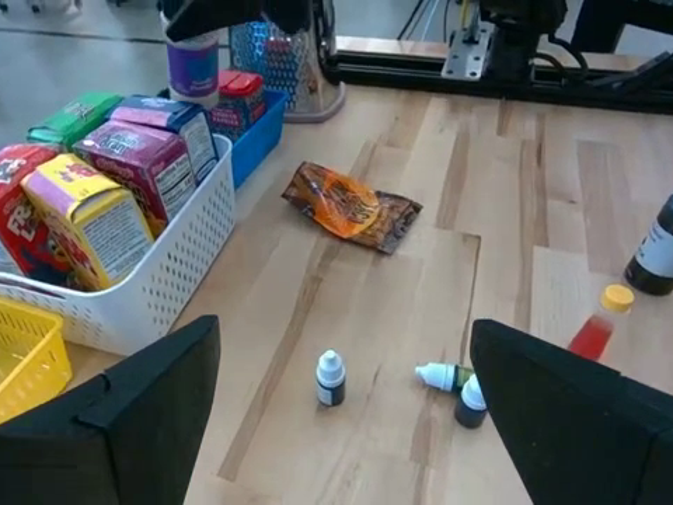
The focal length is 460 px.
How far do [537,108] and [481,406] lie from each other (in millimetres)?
443

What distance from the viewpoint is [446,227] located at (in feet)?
1.41

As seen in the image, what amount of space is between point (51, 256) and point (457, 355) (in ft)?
0.99

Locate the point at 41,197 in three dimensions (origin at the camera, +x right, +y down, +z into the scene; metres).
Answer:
(-0.184, -0.035, 0.269)

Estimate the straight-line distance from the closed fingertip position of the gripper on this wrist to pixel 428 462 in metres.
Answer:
0.21

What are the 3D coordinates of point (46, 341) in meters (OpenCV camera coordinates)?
(-0.185, 0.057, 0.276)

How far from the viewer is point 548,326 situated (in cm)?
35.0

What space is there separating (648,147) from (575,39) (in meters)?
0.44

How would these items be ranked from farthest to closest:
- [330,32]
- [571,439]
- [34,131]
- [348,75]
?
[348,75] → [330,32] → [34,131] → [571,439]

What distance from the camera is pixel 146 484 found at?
0.223ft

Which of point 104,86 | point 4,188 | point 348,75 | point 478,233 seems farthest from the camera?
point 104,86

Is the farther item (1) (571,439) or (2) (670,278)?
(2) (670,278)

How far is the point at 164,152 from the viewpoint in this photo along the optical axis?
0.30 meters

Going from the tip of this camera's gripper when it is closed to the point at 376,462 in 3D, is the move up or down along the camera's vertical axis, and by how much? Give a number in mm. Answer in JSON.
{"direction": "down", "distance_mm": 108}

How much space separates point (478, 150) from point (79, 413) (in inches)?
20.47

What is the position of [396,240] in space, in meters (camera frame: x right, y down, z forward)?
(0.053, -0.011, 0.416)

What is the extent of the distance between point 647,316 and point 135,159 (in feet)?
1.27

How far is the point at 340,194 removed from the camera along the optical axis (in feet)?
1.44

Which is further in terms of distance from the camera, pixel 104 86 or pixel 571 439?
pixel 104 86

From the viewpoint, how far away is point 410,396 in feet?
1.02

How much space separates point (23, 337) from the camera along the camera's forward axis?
316mm

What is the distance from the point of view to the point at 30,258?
30.0 cm

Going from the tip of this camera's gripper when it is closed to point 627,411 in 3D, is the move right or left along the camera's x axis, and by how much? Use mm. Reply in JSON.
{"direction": "right", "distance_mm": 38}

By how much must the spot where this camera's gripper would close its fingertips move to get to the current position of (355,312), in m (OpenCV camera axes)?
(0.012, 0.027, 0.252)

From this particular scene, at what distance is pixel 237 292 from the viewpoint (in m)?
0.38

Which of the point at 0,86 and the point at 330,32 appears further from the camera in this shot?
the point at 0,86

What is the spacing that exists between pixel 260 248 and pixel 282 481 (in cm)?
20.6
